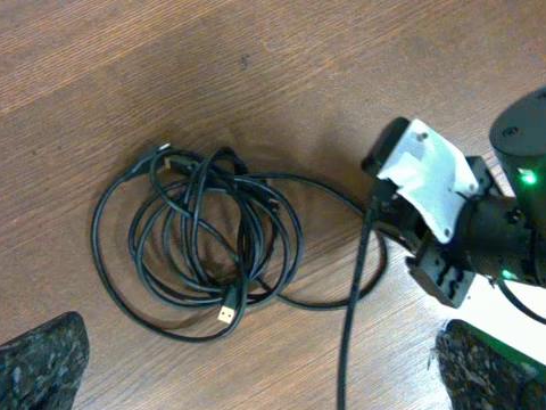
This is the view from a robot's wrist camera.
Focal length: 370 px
camera depth of the coil at pixel column 196, row 246: 335 mm.
the coil at pixel column 196, row 246 ↔ the spot at column 146, row 216 distance: 54 mm.
d(the spot at column 187, row 352, the small plug at pixel column 229, row 310): 60 mm.
3D distance between the spot at column 120, row 314 and the spot at column 482, row 116: 409 mm.
the spot at column 172, row 113 observed depth: 340 mm.
distance the spot at column 410, row 83 to the spot at column 93, row 147: 309 mm.
lens-to-small plug at pixel column 229, row 310 distance: 337 mm.
